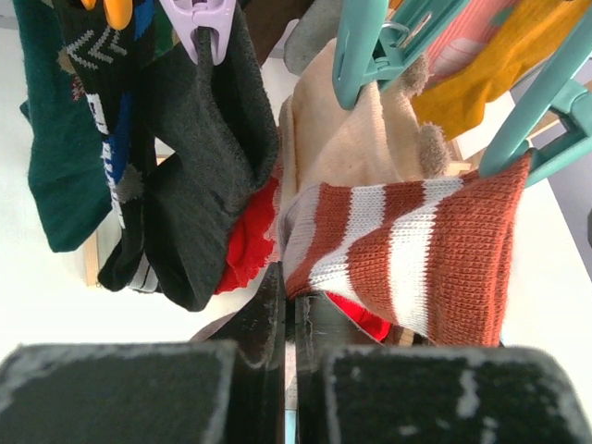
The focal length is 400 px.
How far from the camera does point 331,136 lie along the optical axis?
131 millimetres

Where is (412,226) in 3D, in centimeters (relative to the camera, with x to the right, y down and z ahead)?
(3.0, 0.1, 10.2)

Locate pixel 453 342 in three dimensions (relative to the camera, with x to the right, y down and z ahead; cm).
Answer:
(4.3, 3.3, 10.7)

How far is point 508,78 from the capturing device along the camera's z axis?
16.78 inches

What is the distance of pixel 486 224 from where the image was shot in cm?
9.6

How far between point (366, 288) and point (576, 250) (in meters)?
0.878

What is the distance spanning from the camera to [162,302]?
1.507ft

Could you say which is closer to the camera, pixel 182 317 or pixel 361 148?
pixel 361 148

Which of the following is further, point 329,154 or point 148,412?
point 329,154

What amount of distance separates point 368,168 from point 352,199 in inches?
0.59

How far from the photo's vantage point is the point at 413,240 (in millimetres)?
102

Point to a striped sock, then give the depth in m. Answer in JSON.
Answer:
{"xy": [422, 260], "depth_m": 0.103}

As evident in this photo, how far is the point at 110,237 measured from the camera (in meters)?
0.458

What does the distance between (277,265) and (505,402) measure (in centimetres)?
11.1

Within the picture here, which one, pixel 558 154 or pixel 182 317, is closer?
pixel 558 154

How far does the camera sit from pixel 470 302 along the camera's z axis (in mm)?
100

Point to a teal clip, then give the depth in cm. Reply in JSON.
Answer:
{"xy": [363, 47], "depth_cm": 10.9}

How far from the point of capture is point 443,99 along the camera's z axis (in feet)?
1.510

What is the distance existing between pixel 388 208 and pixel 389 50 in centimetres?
4.8
